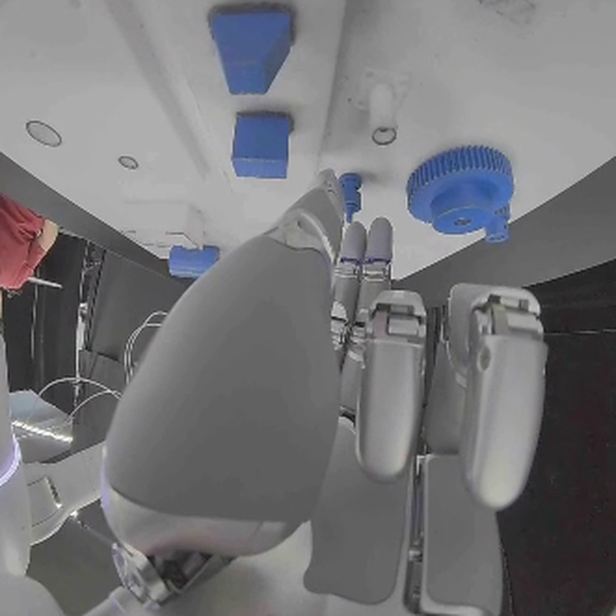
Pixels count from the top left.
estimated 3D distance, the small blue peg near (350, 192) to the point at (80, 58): 13 cm
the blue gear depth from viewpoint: 11 cm
